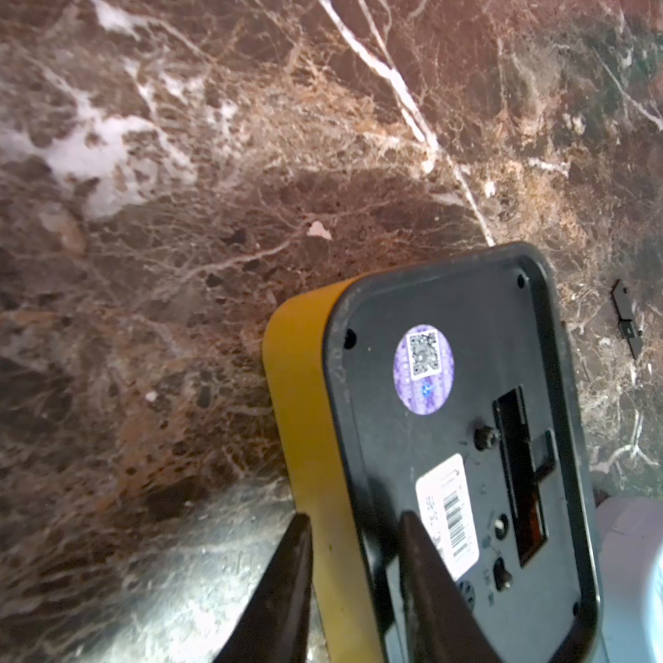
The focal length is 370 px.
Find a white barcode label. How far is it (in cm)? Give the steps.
Location: (445, 503)
Endpoints: (437, 466), (458, 578)
Apparent span = sqrt((458 - 437)^2 + (578 - 466)^2) = 114 px
Real span ≈ 3.2 cm
Distance from the camera = focal length * real span / apparent span = 370 * 3.2 / 114 = 10.4 cm
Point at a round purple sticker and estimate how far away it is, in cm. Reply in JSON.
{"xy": [422, 369], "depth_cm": 10.4}
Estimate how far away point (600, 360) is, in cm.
24.1
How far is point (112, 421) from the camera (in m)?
0.09
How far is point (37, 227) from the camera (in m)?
0.09
